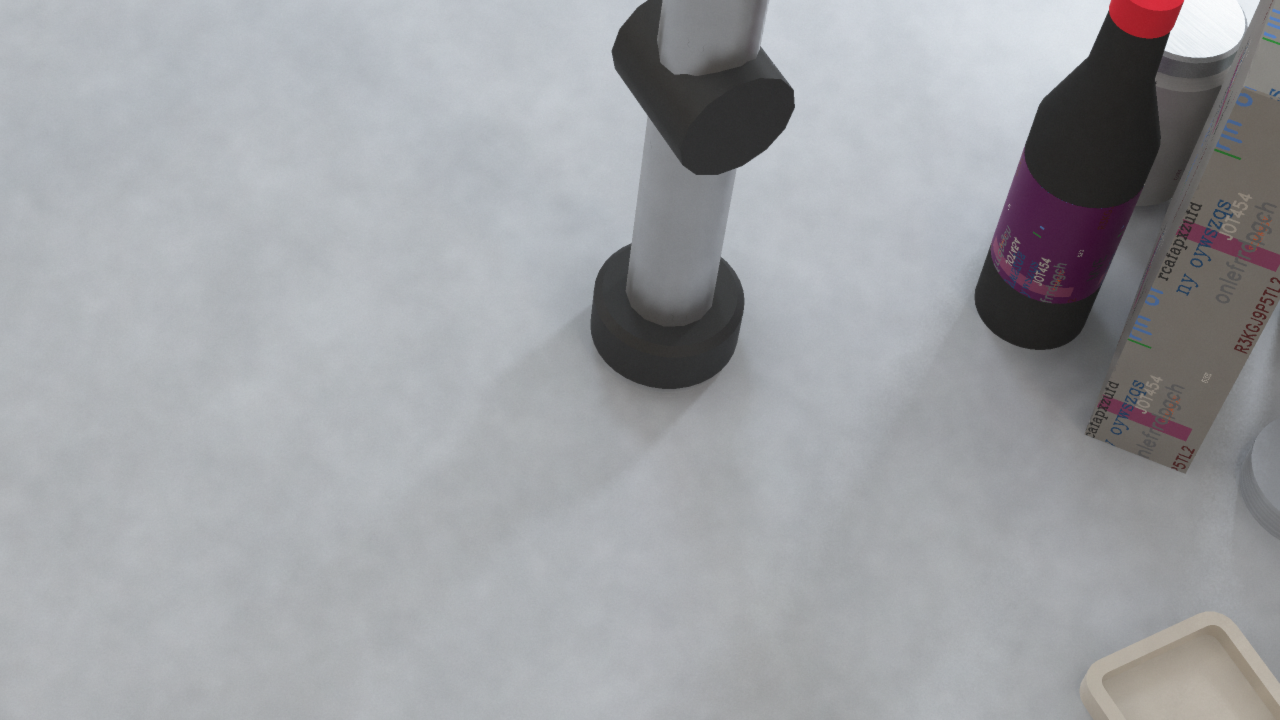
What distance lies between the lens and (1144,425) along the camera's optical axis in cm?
104.1

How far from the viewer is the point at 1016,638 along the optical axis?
0.994 meters

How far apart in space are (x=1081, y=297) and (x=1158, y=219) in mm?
119

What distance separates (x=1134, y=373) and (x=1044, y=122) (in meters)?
0.129

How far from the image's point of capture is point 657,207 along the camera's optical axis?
3.195 feet

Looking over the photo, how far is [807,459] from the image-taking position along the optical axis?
3.423 ft

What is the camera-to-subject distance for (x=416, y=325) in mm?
1071

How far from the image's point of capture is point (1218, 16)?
3.551ft

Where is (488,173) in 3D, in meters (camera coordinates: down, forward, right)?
(-0.100, 1.134, -0.081)

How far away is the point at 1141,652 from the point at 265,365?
0.445 m

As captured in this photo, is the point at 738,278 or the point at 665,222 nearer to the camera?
the point at 665,222

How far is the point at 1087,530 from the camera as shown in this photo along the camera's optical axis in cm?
103.2

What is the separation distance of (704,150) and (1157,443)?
296 millimetres

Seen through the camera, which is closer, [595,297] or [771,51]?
[595,297]

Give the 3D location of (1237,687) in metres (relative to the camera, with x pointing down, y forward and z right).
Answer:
(0.153, 0.985, 0.279)

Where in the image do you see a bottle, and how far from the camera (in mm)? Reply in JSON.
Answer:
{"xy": [1077, 183], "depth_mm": 990}

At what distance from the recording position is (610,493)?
1.022 m

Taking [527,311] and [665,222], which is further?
[527,311]
